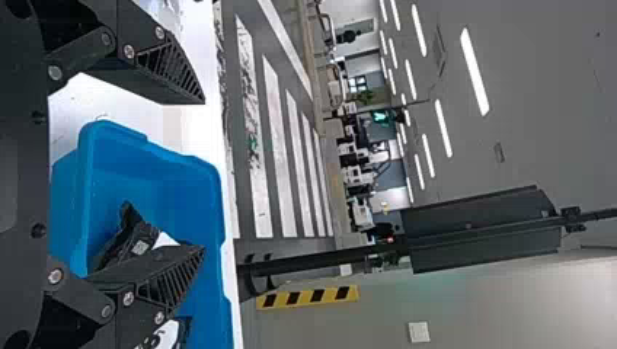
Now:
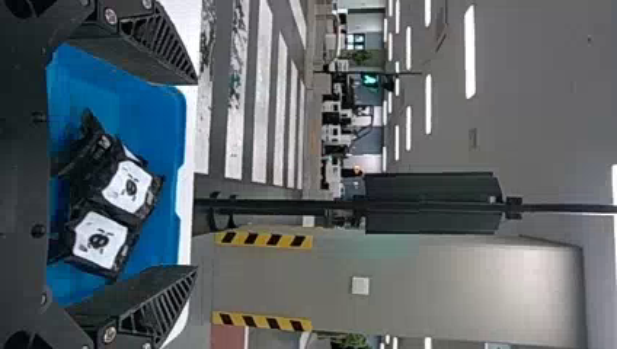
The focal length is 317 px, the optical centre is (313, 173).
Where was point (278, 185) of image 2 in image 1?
[310, 236]
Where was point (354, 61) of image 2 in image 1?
[360, 102]
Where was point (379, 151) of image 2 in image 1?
[402, 184]
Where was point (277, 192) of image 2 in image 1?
[310, 244]
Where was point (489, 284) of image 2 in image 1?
[565, 309]
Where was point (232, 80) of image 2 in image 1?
[249, 142]
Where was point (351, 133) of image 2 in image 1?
[371, 170]
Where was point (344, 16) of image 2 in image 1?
[342, 63]
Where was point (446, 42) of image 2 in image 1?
[447, 66]
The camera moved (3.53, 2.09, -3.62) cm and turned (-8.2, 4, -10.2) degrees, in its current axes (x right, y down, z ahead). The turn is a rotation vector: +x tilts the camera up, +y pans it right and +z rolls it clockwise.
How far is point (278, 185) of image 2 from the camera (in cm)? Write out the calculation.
Match in image 1: (310, 236)
Lens distortion: small
Without the rotation = (310, 236) rotated by (8.2, -4, 10.2) degrees = (281, 187)
Shift in x = 281 − 278 = 3 px, too small to triangulate
Depth ≈ 470.6 cm
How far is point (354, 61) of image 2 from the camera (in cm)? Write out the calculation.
Match in image 1: (360, 102)
Lens distortion: small
Without the rotation = (360, 102) rotated by (8.2, -4, 10.2) degrees = (355, 62)
Shift in x = 355 − 354 = 1 px, too small to triangulate
Depth ≈ 768.8 cm
